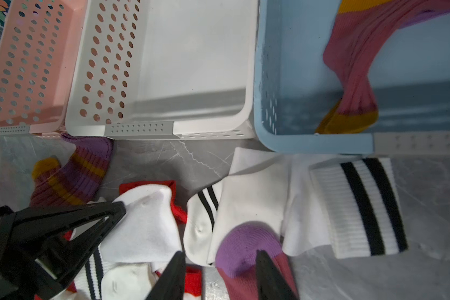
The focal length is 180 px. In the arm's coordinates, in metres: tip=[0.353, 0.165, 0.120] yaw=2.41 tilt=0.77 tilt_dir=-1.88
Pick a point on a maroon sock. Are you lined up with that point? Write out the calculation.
Maroon sock: at (245, 243)
Going straight down, the gripper lands at: (249, 234)
Gap right in the image ≈ -0.005 m
Gap up in the image ≈ -0.007 m
Image right, in the arm's axes = (cos(yaw), sin(yaw)) = (cos(2.41), sin(2.41)) = (-0.744, 0.668)
Image up, in the arm's axes = (-sin(yaw), cos(yaw)) = (-0.668, -0.744)
Move = gap right × image right + gap up × image up = -0.005 × (-0.744, 0.668) + (-0.007) × (-0.668, -0.744) = (0.008, 0.002) m
New position = tip + move = (0.353, 0.165) + (0.008, 0.002) = (0.361, 0.167) m
Length of the move = √(0.008² + 0.002²) = 0.008 m
Lined up (within 0.02 m)? 0.008 < 0.02, so yes
